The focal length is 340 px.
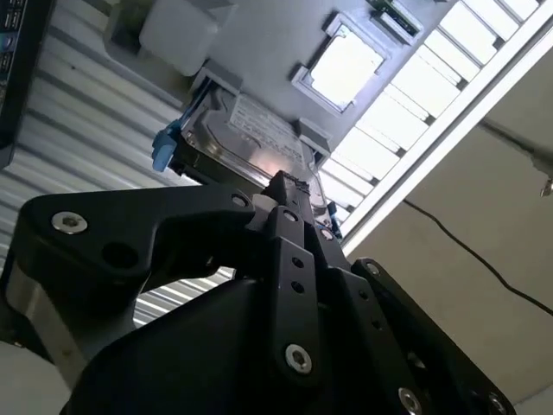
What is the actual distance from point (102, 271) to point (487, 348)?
5.997ft

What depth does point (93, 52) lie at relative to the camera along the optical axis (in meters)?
0.285

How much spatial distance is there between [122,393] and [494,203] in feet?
4.165

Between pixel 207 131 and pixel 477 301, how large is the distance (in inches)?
58.86

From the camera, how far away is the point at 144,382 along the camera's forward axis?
5.3cm

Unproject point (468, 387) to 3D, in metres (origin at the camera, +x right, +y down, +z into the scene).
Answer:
(0.044, 0.041, 0.078)

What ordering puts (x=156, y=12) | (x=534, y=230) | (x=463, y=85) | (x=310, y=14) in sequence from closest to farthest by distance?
(x=156, y=12) → (x=310, y=14) → (x=463, y=85) → (x=534, y=230)

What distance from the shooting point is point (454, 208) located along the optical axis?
1.125 m

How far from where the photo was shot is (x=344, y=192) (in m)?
0.365

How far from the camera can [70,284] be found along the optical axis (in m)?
0.064

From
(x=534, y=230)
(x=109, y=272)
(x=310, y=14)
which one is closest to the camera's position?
(x=109, y=272)

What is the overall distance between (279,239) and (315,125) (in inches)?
9.34

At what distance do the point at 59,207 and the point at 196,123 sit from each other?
4.93 inches

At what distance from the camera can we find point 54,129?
32.0 cm

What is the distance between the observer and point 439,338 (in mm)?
91

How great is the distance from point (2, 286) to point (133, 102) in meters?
0.275

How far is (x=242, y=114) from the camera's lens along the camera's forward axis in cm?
24.4

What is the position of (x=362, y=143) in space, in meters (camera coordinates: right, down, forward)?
(0.084, -0.066, 0.335)

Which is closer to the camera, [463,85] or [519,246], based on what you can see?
[463,85]

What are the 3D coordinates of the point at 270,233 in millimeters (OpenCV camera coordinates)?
(-2, 7, 103)

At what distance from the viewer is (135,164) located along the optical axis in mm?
342

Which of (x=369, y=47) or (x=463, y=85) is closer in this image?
(x=369, y=47)

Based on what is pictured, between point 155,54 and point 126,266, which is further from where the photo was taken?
point 155,54
